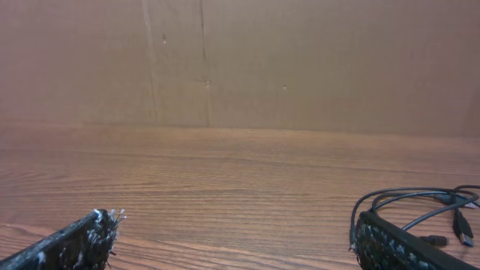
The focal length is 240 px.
The small plug @ (462, 229): how do the jaws need to move on all three axes to get there, in cm? Number only. Use signs: + is right and up and forward. Answer: +29.0, -17.2, +16.4
